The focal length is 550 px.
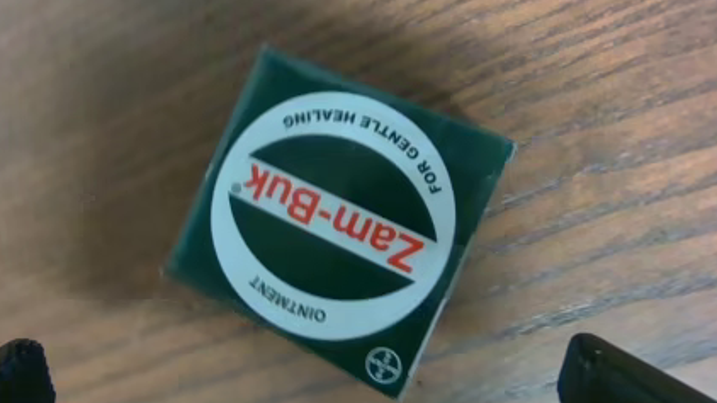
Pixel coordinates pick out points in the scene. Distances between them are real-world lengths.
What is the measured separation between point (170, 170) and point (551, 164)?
0.10 metres

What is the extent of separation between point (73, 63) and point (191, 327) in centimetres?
9.0

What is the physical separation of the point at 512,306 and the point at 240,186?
7.6 centimetres

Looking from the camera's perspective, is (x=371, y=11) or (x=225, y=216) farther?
(x=371, y=11)

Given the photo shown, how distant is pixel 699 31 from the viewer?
14.7 centimetres

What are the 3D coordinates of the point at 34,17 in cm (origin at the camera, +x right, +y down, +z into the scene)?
(-10.5, -5.9, 16.4)

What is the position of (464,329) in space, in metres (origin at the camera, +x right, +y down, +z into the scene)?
(0.027, 0.033, 0.150)

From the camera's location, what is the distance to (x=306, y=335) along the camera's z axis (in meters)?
0.13

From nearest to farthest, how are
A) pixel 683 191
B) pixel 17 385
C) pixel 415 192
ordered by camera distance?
pixel 17 385, pixel 415 192, pixel 683 191

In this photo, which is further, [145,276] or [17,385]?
[145,276]

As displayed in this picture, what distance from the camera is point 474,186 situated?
124mm

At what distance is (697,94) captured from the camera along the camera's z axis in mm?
147

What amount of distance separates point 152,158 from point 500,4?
108 mm

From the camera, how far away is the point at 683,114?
5.77 inches

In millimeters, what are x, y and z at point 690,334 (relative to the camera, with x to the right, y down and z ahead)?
(80, 32, 145)

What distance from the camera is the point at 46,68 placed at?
163 mm

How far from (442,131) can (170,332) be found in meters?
0.10

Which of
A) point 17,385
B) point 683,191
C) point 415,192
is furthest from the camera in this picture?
point 683,191

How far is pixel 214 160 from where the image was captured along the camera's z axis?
13.0 centimetres

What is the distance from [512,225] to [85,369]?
12.9 cm

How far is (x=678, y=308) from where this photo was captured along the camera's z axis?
0.478ft

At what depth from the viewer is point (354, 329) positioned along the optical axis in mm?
125
